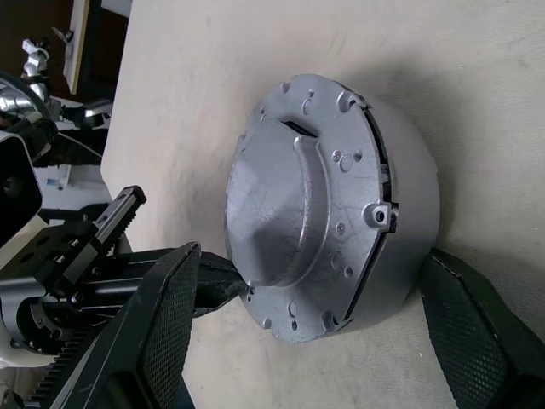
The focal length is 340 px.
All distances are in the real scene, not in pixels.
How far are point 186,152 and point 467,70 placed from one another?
0.22 meters

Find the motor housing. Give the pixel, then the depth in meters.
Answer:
(408, 213), 0.086 meters

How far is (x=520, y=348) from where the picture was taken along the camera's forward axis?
6.2 cm

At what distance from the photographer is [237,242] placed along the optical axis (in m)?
0.12

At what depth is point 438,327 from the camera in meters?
0.08

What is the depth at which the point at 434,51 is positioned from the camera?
0.358ft

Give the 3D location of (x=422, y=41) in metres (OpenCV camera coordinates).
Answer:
(0.052, -0.055, 0.113)

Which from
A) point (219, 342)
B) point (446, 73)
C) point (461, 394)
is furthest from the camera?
point (219, 342)

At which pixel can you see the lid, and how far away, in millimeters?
(378, 175), 82 millimeters

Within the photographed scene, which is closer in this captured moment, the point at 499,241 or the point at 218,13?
the point at 499,241

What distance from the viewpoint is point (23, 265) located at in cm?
13.2

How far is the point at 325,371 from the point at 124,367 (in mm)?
92

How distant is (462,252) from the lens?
9.6 cm

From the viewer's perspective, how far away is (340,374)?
124 millimetres

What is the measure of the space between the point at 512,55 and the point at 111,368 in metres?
0.12

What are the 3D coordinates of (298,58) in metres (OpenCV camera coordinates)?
(0.015, -0.074, 0.172)

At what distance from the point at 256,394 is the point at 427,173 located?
0.443ft

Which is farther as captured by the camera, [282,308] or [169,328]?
[282,308]

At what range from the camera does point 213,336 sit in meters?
0.20
